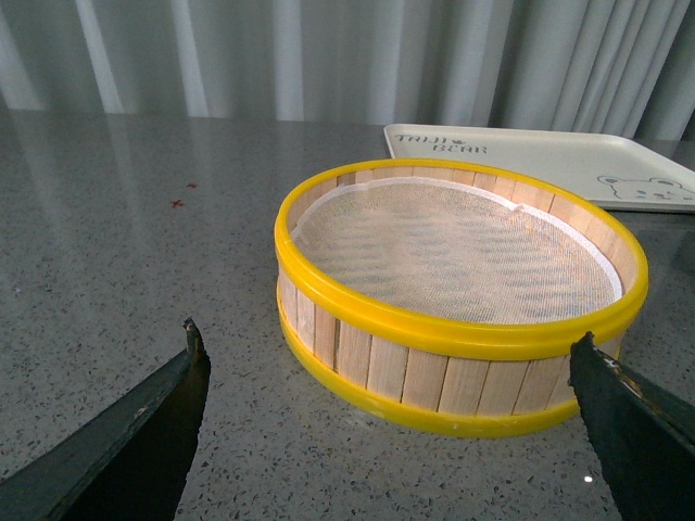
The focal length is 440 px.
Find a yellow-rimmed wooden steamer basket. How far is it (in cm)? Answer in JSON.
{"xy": [442, 375], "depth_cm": 19.0}
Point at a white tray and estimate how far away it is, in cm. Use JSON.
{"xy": [611, 170], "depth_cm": 57.6}
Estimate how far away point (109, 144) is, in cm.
58.1
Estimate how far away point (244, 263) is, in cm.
33.5
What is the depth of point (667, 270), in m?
0.356
